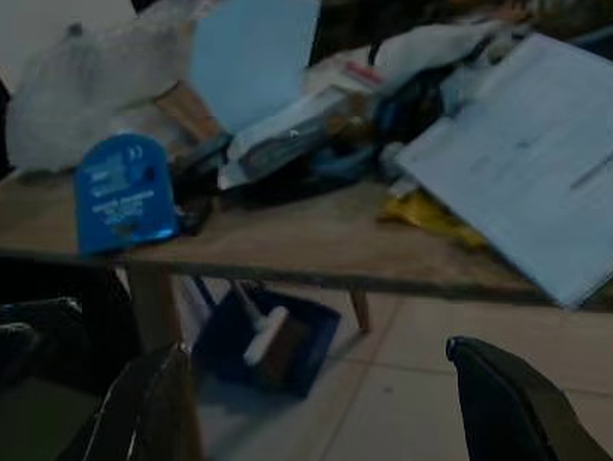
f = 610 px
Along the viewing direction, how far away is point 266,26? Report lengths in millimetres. 452 millimetres
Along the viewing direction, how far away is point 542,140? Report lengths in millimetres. 337 millimetres
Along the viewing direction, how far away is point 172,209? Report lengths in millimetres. 411 millimetres
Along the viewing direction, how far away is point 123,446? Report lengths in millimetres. 73 millimetres
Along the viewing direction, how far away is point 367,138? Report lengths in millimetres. 409 millimetres
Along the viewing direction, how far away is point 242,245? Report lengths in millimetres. 391 millimetres
